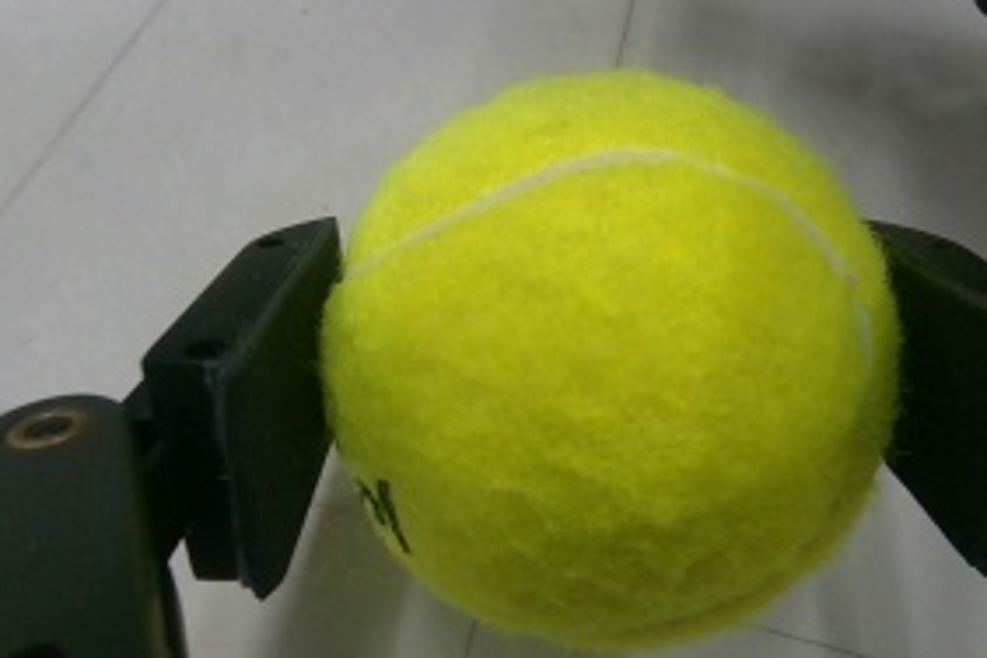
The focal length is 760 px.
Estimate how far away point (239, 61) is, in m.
0.15
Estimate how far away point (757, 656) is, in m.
0.11
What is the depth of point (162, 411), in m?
0.07
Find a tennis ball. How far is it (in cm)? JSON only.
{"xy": [610, 330], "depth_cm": 5.3}
